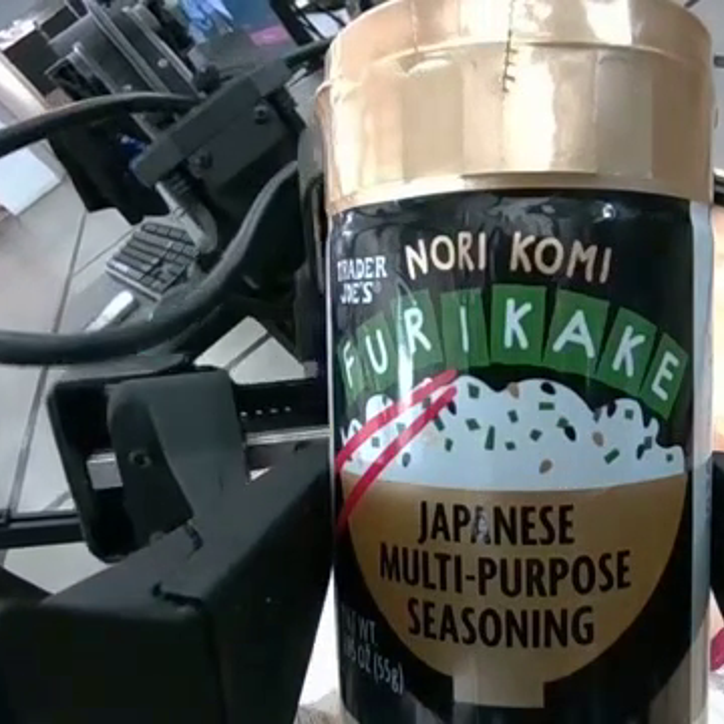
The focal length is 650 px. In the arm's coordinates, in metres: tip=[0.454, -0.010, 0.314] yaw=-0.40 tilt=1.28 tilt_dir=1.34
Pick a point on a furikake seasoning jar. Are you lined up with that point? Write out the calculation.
Furikake seasoning jar: pixel (515, 383)
Going straight down, the gripper lands at: (523, 476)
Offset right in the picture ≈ 0.014 m
Offset up in the picture ≈ -0.015 m (as if seen from straight overhead; perspective puts the point's pixel above the landing spot)
Picture right, in the arm's axes = (cos(yaw), sin(yaw)) = (cos(-0.40), sin(-0.40)) = (0.921, -0.389)
Picture up, in the arm's axes = (-sin(yaw), cos(yaw)) = (0.389, 0.921)
Move = offset right * picture right + offset up * picture up = 0.014 * (0.921, -0.389) + (-0.015) * (0.389, 0.921) = (0.007, -0.019) m
New position = tip + move = (0.454, -0.010) + (0.007, -0.019) = (0.461, -0.029) m
Length of the move = sqrt(0.007^2 + (-0.019)^2) = 0.02025 m
Lined up (within 0.02 m)? 0.02025 >= 0.02, so no
